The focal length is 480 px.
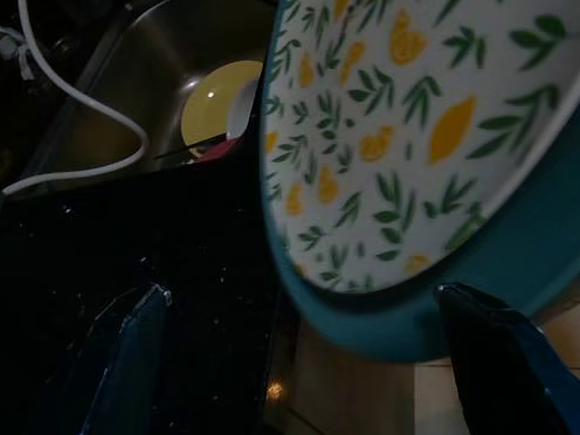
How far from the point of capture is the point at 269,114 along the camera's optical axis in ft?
0.870

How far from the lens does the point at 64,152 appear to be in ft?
2.346

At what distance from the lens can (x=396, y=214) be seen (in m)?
0.155

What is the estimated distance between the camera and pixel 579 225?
0.317 feet

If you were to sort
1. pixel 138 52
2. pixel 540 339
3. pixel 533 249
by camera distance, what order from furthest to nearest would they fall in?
1. pixel 138 52
2. pixel 533 249
3. pixel 540 339

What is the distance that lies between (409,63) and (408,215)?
0.182ft

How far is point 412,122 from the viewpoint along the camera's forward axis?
15.8cm

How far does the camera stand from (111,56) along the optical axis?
2.782 ft

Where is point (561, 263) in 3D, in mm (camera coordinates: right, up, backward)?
(56, -10, -99)

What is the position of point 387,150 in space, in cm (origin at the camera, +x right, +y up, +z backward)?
(3.4, 2.4, -17.0)

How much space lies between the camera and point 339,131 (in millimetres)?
205

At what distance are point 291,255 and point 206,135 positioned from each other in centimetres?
70.1

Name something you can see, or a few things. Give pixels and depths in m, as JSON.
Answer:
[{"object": "yellow dish", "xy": [215, 103], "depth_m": 0.898}]

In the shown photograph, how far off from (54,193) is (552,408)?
0.612 m

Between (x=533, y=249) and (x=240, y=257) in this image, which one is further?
(x=240, y=257)

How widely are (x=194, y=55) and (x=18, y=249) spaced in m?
0.588

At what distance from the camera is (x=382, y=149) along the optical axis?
0.566 feet

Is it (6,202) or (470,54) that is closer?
(470,54)
